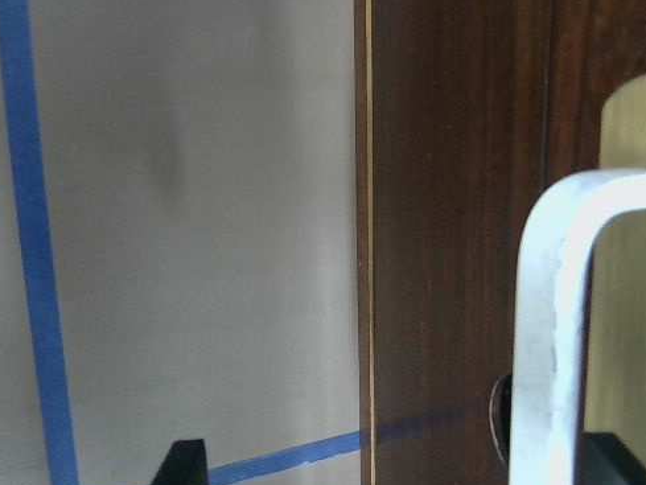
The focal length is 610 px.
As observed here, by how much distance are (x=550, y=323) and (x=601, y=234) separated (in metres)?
0.034

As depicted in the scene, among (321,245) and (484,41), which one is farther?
(321,245)

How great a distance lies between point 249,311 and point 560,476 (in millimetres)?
159

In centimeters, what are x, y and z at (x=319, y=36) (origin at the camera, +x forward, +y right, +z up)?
(25.5, -0.2, 8.6)

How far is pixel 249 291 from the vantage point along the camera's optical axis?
0.863ft

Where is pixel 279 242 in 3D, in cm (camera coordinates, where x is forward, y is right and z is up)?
(26.5, -1.9, 0.0)

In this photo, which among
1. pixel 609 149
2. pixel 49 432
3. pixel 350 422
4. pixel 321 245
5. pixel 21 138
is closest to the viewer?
pixel 609 149

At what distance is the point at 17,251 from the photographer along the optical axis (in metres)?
0.224

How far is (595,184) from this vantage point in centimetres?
12.2

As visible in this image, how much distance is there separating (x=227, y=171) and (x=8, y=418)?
124 millimetres

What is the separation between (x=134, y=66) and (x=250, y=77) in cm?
4.5

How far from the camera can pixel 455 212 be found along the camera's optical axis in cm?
20.8

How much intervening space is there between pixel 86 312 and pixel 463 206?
14.7cm

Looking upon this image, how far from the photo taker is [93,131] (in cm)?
22.7

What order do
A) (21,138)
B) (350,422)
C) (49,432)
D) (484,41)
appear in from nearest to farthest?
(484,41), (21,138), (49,432), (350,422)

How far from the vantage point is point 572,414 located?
128 millimetres

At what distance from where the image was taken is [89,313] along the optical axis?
0.782 ft

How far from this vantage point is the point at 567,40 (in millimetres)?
154

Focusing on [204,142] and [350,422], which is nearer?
[204,142]

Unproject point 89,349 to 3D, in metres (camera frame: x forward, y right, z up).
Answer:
(0.241, -0.090, -0.041)

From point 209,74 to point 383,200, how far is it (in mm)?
86

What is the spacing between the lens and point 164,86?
234 mm

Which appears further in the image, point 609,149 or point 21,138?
point 21,138
